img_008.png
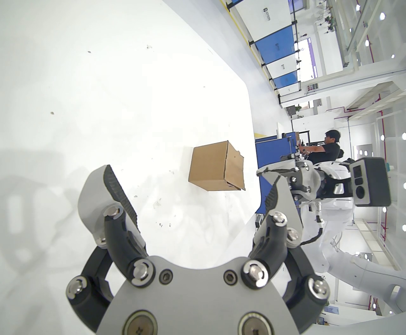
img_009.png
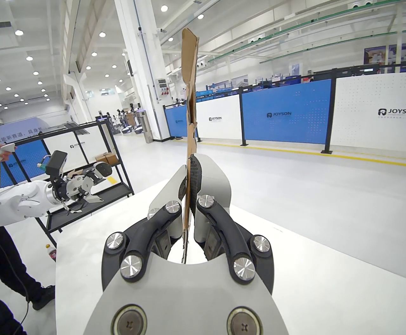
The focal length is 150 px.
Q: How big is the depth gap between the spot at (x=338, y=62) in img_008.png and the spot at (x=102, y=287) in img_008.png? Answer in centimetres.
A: about 420.4 centimetres
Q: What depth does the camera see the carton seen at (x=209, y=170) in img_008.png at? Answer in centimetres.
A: about 28.8 centimetres
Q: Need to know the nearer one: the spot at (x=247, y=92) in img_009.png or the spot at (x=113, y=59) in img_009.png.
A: the spot at (x=247, y=92) in img_009.png
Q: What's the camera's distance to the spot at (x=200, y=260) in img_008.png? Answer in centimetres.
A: about 32.1 centimetres
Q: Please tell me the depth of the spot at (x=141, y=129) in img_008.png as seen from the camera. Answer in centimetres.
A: about 22.8 centimetres
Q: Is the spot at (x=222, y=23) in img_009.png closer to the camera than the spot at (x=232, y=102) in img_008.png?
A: no
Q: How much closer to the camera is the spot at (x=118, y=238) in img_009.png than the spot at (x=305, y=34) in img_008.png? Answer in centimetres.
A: 430.0 centimetres
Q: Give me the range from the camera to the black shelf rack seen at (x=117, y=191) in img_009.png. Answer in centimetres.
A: about 158.9 centimetres
